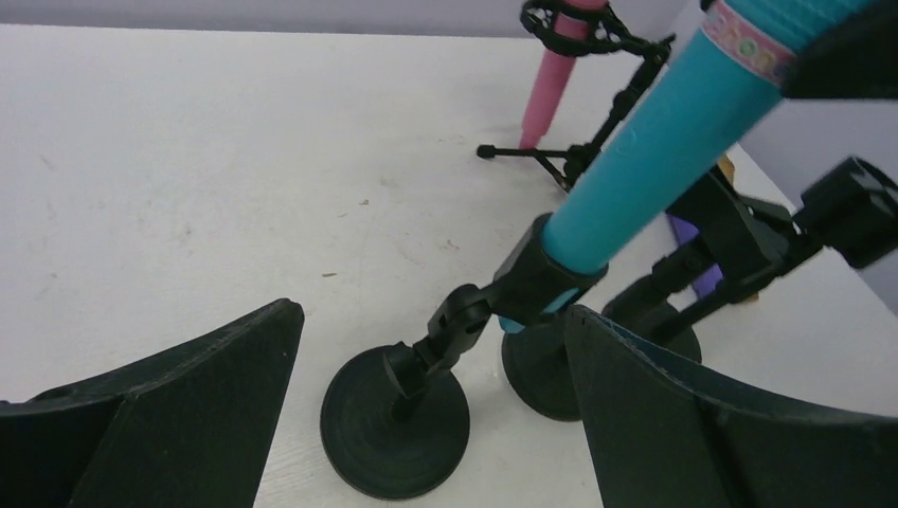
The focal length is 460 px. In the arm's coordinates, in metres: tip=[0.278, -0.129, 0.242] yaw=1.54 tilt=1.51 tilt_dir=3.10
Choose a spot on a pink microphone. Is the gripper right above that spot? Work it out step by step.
Pink microphone: at (556, 68)
Where the gripper would land: (344, 459)
Offset right in the image: about 0.139 m
Offset up in the image: about 0.339 m
Image right, in the arm's axes = (cos(yaw), sin(yaw)) = (cos(1.54), sin(1.54)) = (0.031, 1.000)
Image up, in the arm's axes = (-sin(yaw), cos(yaw)) = (-1.000, 0.031)
Move = offset right * image right + offset up * image up = 0.139 * (0.031, 1.000) + 0.339 * (-1.000, 0.031) = (-0.335, 0.150) m
Goal = tip + move = (0.278, -0.129) + (-0.335, 0.150) = (-0.057, 0.021) m
Distance to move = sqrt((-0.335)^2 + 0.150^2) = 0.367 m
Lined up (within 0.02 m)? 0.367 >= 0.02, so no
